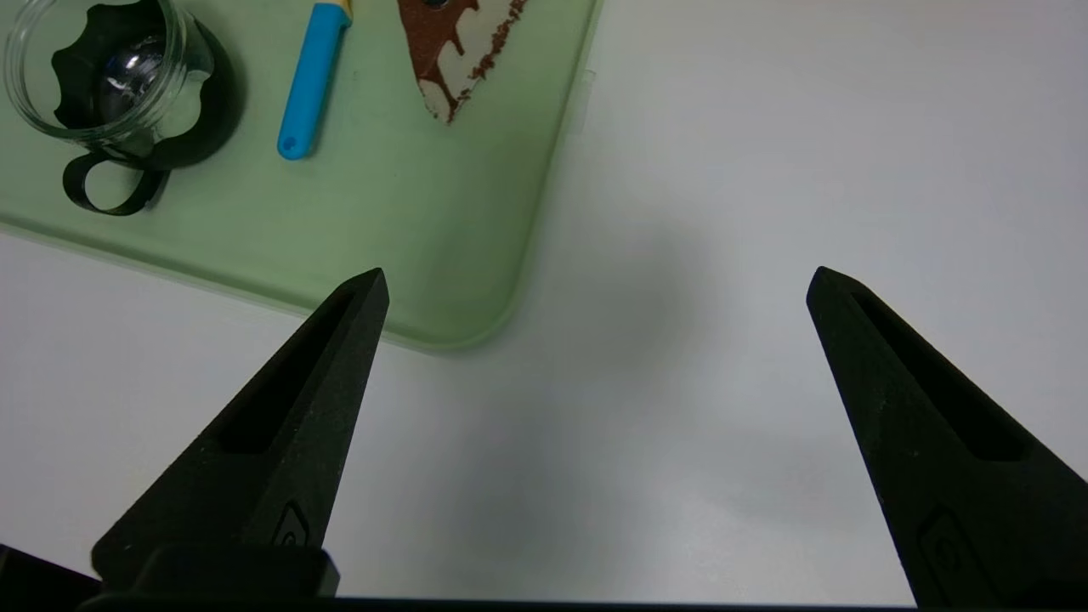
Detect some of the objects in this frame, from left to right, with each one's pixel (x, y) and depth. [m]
1. glass cup: [143, 85]; 0.265 m
2. blue handled utensil: [295, 152]; 0.242 m
3. green tray: [449, 214]; 0.251 m
4. chocolate cake slice: [453, 44]; 0.220 m

